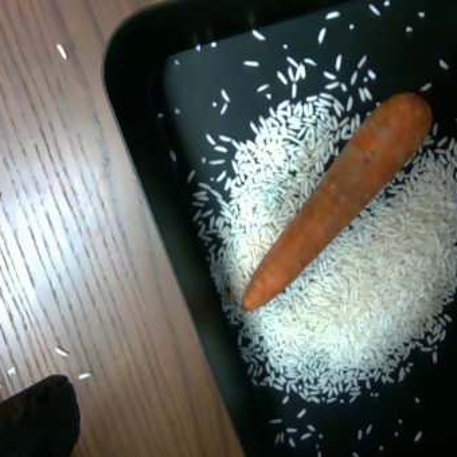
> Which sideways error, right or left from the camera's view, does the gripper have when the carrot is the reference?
left
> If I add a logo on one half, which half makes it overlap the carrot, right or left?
right
